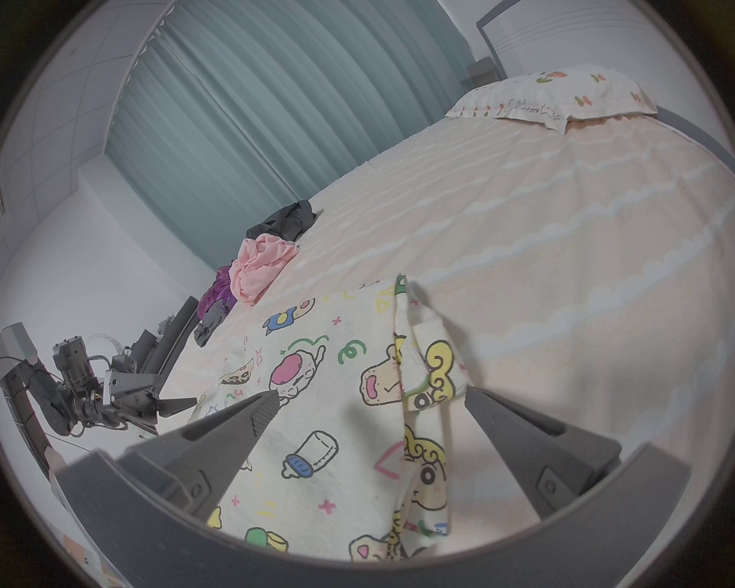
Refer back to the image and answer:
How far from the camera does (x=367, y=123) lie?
1084 mm

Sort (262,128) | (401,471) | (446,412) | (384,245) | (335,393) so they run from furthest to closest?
1. (262,128)
2. (384,245)
3. (335,393)
4. (446,412)
5. (401,471)

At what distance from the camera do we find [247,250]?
42.4cm

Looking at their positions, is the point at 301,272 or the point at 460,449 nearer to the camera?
the point at 460,449

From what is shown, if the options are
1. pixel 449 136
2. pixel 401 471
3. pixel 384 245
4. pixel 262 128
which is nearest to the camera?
pixel 401 471

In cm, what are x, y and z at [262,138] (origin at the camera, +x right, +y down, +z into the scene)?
(-79.1, -117.5, 113.8)

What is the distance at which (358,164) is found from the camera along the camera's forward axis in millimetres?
1291

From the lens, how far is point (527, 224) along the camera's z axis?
0.141m

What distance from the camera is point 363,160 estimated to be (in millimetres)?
1271

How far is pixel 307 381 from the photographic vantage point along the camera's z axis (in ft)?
0.434

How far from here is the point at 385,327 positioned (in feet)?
0.407

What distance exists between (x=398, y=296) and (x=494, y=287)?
7.2 centimetres

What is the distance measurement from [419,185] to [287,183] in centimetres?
148.8

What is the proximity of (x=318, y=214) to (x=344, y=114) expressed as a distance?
1.002 meters

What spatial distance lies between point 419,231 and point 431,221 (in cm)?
2.1

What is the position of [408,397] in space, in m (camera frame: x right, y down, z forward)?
(0.022, 0.056, 0.099)

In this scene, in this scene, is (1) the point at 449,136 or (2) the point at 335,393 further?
(1) the point at 449,136

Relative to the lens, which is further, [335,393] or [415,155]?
[415,155]

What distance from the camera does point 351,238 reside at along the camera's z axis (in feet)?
1.080

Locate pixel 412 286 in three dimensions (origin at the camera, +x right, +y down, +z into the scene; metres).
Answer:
(0.041, -0.007, 0.178)

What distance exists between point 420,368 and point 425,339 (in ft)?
0.054

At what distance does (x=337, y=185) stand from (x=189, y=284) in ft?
7.365

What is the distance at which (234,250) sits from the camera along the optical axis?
6.278 feet
